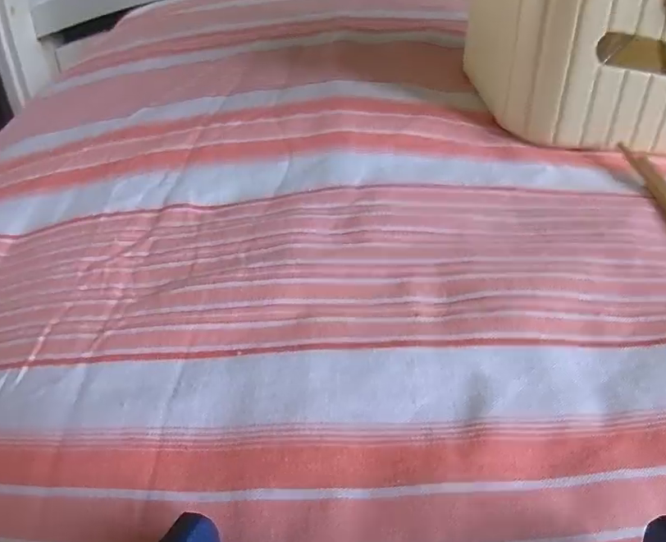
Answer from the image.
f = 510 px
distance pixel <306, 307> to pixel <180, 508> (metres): 0.075
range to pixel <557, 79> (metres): 0.211
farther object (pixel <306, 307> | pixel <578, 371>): pixel <306, 307>
